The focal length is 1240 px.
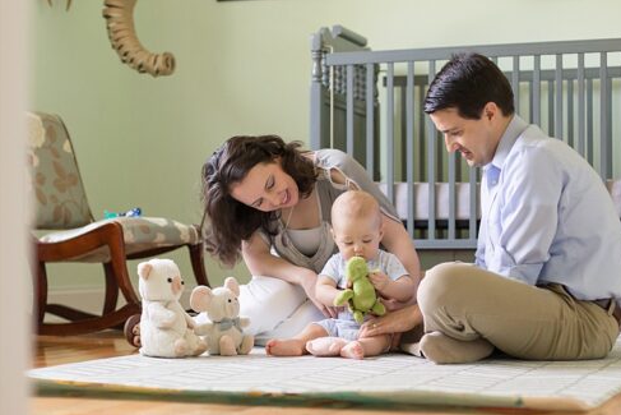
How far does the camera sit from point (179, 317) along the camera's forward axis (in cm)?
282

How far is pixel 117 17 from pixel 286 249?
2036 millimetres

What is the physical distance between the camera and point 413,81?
4727 millimetres

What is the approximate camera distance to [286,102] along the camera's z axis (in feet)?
17.8

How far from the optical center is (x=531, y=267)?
2.59 m

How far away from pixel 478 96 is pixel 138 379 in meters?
1.01

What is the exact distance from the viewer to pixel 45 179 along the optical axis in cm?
447

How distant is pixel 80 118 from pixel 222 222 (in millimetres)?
2419

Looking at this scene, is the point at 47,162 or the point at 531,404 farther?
the point at 47,162

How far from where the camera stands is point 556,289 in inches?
104

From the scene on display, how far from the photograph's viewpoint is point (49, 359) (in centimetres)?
303

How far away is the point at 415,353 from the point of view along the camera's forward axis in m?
2.82

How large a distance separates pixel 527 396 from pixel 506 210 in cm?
83

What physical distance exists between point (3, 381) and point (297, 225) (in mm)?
2416

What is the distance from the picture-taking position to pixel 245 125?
5.50 metres

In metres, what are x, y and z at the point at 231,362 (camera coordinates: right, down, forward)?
(-0.17, 0.33, 2.67)

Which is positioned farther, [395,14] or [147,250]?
[395,14]

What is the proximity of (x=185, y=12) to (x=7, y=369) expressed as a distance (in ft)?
16.3

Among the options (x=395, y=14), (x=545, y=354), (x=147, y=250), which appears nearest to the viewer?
(x=545, y=354)

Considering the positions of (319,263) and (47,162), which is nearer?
(319,263)

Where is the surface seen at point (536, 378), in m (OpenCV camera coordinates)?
(0.41, 0.31, 2.24)

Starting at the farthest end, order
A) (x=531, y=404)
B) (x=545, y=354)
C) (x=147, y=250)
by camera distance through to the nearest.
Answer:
(x=147, y=250) → (x=545, y=354) → (x=531, y=404)

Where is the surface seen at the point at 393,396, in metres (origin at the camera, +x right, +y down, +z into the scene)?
(0.13, 0.29, 1.92)
